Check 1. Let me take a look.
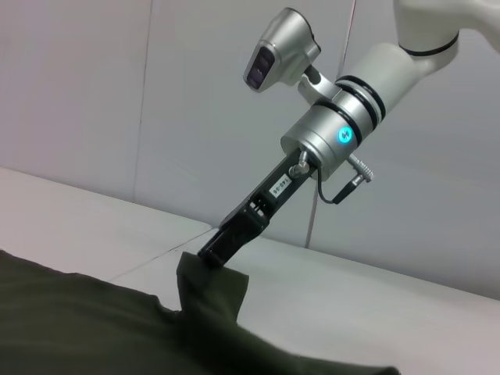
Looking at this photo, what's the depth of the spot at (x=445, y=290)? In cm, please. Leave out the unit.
75.7
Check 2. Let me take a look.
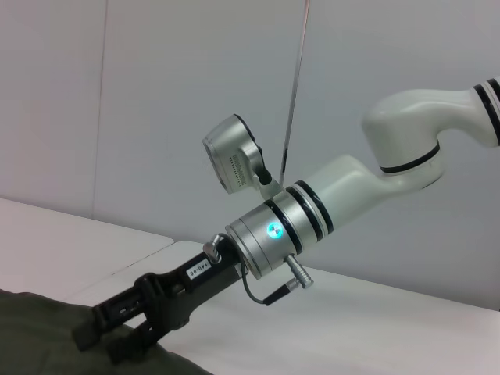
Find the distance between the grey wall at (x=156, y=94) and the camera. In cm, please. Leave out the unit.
87.8
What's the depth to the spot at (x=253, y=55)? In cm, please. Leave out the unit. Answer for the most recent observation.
81.6
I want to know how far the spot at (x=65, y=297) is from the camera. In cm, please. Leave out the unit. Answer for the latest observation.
60.1
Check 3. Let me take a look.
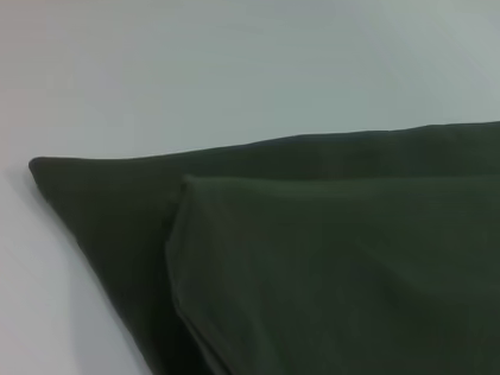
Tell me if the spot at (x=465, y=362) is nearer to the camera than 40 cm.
yes
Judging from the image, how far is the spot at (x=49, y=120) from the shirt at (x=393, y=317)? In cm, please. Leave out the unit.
17.9
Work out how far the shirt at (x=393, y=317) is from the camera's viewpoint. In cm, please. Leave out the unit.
28.9
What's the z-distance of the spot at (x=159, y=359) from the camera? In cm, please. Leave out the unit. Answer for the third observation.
25.2
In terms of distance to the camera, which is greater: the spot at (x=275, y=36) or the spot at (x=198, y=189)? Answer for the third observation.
spot at (x=275, y=36)
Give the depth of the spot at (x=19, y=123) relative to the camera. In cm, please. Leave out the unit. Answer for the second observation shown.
97.3
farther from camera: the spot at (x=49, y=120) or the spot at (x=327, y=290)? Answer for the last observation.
spot at (x=49, y=120)
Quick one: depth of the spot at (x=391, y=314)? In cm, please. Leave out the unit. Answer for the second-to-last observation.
67.5
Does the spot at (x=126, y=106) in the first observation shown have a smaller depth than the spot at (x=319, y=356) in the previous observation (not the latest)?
no
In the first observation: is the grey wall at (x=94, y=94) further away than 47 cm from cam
yes
